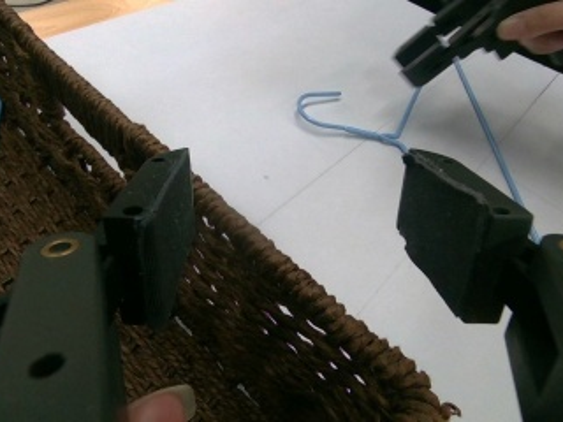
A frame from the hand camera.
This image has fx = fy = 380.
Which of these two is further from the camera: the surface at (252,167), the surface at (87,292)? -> Between the surface at (252,167) and the surface at (87,292), the one lying at greater depth is the surface at (252,167).
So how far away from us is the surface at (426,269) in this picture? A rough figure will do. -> The surface at (426,269) appears at a camera distance of 10 cm.
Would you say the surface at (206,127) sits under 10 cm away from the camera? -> no
